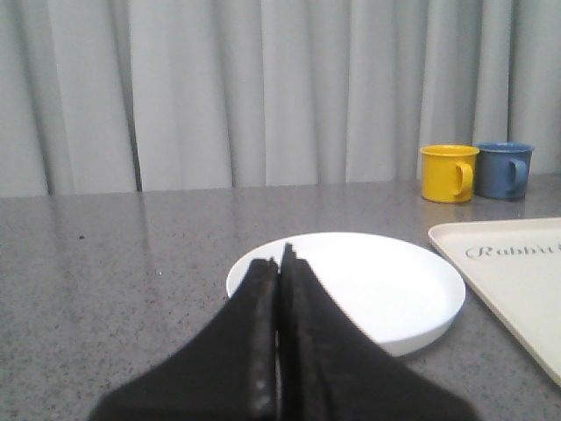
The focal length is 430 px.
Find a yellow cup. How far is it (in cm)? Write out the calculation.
Pixel: (449, 164)
Edge pixels: (422, 173), (473, 173)
Size in pixels = 473 - 422 = 51 px
Physical size ≈ 7.2 cm
Depth = focal length × physical size / size in pixels = 430 × 7.2 / 51 = 60.7 cm
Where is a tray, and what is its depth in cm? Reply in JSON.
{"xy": [507, 259], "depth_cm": 40.5}
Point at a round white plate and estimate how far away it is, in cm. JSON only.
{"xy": [398, 289], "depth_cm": 36.3}
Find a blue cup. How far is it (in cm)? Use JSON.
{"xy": [503, 161], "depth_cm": 57.8}
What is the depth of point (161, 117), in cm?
68.9
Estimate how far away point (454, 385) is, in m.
0.250
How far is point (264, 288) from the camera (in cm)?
10.1
